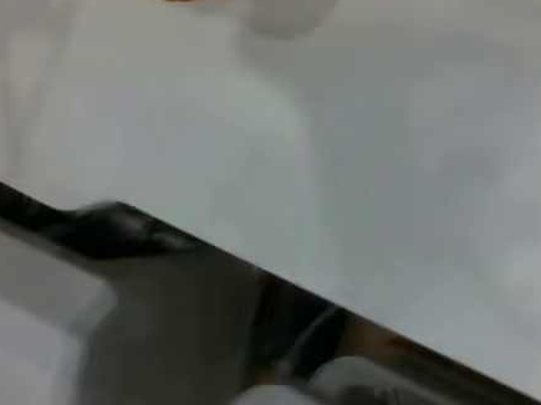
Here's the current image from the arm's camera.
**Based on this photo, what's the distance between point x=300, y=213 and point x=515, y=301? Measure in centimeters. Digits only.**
12.4

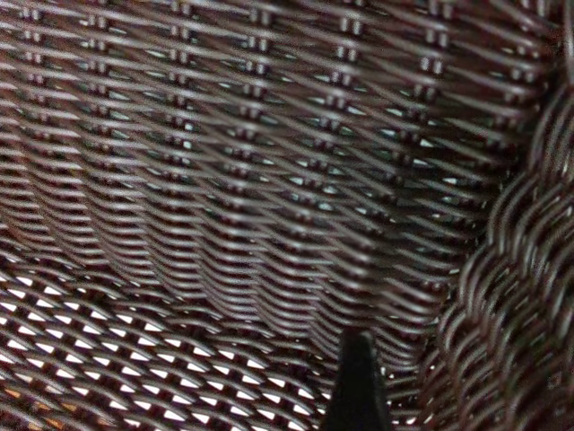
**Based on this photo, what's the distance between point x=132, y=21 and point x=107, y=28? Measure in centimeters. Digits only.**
1.0

